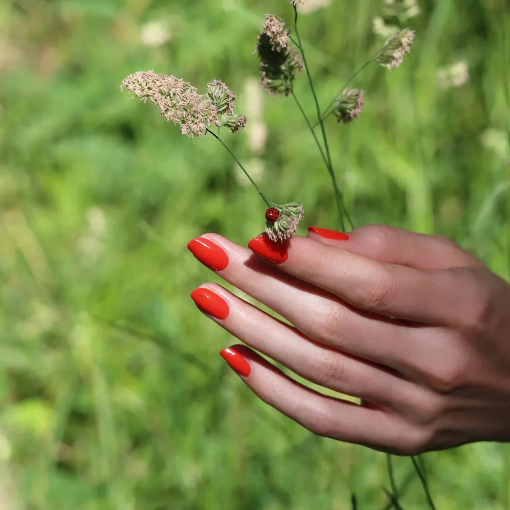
(1) Which is farther from the spot the photo was taken from, the dried grass flower at pixel (186, 102) or the thin plant stalk at pixel (323, 131)?
Solution: The thin plant stalk is more distant.
(2) Estimate the camera's range to pixel (485, 281).
Solution: Somewhere near 12.3 inches.
(3) please estimate depth for pixel (358, 269)
Solution: Roughly 11.6 inches from the viewpoint.
(4) please estimate depth for pixel (270, 55)
Solution: The camera is 11.0 inches from pixel (270, 55).
(5) what is distance between the thin plant stalk at pixel (323, 131) and the dried grass flower at pixel (186, 102)
Solution: roughly 2.3 inches
(6) What depth does the camera see pixel (295, 254) at?
Solution: About 11.2 inches from the camera.
(7) Could you tell me how far apart pixel (295, 254) and pixel (485, 281) really are?
Solution: Looks like 3.2 inches.
(8) Estimate the real-world distance between pixel (358, 269) and pixel (270, 55).
Solution: Around 3.2 inches.
